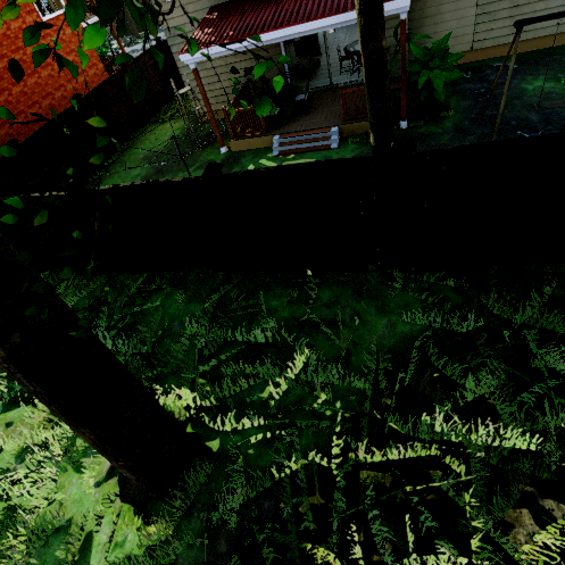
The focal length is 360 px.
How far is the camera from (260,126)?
11.9 m

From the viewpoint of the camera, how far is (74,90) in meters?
18.0

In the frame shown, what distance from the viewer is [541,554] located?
3953 millimetres

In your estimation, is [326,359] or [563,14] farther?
[563,14]

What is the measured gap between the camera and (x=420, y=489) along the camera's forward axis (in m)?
4.55

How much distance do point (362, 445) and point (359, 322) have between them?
6.54ft

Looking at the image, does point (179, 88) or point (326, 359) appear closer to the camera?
point (326, 359)

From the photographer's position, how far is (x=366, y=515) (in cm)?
448

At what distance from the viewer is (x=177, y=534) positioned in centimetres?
475

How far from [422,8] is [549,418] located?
40.7ft

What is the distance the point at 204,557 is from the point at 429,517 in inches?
107

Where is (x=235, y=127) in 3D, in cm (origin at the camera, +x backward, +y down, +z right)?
(-1150, -502, -154)

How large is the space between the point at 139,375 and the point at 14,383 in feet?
9.32

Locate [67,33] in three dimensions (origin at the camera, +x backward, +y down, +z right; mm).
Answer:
(-17498, -12729, -10999)

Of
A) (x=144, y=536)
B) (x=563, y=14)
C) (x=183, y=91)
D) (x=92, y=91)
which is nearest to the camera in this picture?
(x=144, y=536)

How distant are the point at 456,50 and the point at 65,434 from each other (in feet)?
49.9

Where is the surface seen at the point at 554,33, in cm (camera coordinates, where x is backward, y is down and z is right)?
(-1136, -769, 832)

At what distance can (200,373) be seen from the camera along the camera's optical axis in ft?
21.0

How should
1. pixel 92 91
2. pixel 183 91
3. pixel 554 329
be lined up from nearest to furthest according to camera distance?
1. pixel 554 329
2. pixel 183 91
3. pixel 92 91

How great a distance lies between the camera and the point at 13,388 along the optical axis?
6968 millimetres

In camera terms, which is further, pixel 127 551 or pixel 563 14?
pixel 563 14

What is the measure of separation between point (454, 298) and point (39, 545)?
23.5 ft

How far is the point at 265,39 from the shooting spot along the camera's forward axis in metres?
9.09
